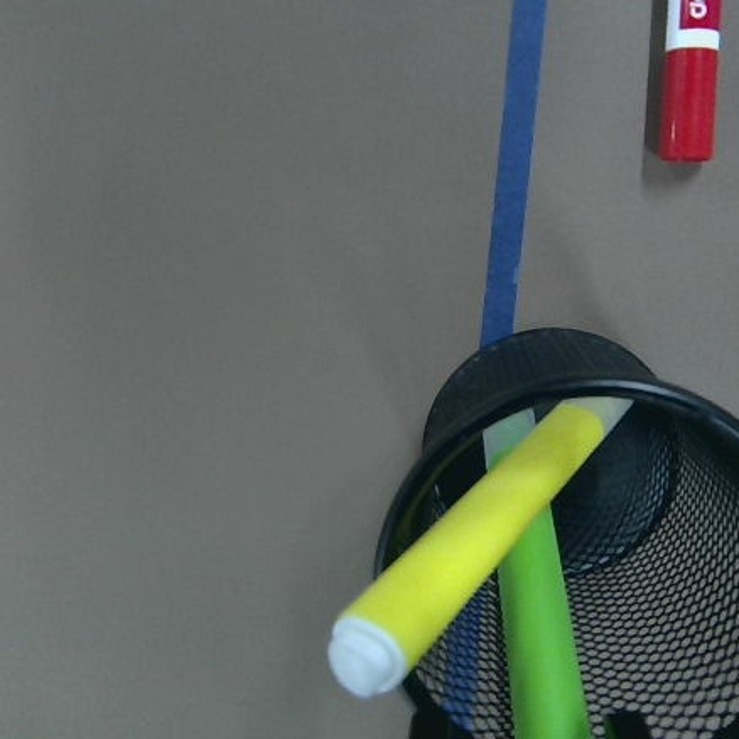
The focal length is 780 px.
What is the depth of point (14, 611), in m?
0.26
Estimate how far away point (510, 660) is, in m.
0.17
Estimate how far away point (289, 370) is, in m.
0.25
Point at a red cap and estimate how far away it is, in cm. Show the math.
Pixel: (689, 88)
Endpoints: (685, 161), (692, 48)
Size in pixels = √((692 - 685)² + (161 - 48)²) = 113 px
True size ≈ 3.2 cm
Distance from the camera = focal length · true size / size in pixels = 780 · 3.2 / 113 = 22.1 cm
